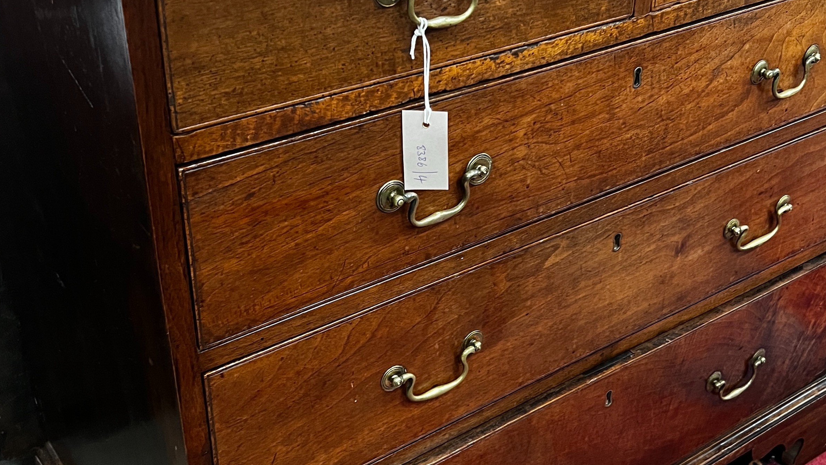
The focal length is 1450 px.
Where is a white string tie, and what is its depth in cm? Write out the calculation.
Location: (426, 64)
Endpoints: (419, 19), (427, 126)
Size in the image = √((427 - 419)² + (126 - 19)²) = 107 px
Actual size ≈ 8.0 cm
Depth = focal length × actual size / size in the image = 1450 × 8.0 / 107 = 108.4 cm
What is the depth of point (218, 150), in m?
1.036
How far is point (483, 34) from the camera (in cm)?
113.3
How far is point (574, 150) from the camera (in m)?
1.250
